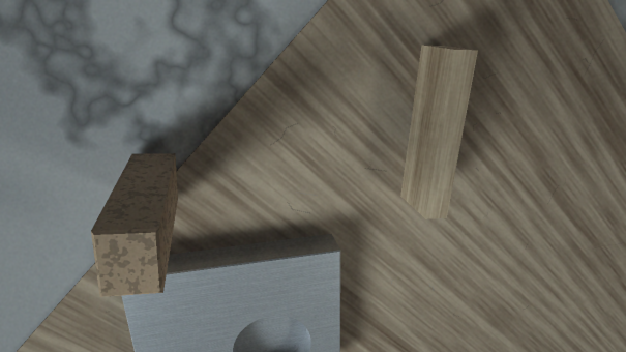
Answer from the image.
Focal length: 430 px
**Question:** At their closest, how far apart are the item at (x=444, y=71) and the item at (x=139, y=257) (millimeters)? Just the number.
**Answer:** 100

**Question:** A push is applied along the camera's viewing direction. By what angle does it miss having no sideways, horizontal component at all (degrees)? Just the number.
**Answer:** 24

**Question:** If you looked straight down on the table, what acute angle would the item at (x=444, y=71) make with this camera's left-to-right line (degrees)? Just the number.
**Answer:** 87

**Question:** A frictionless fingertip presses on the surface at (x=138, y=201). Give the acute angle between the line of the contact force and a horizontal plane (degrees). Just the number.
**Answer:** 0

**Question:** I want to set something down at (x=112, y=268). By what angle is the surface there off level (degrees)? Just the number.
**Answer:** 0

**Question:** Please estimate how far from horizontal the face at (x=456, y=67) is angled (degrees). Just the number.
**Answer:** 1

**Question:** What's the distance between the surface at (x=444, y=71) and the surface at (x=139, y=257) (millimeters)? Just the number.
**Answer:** 123

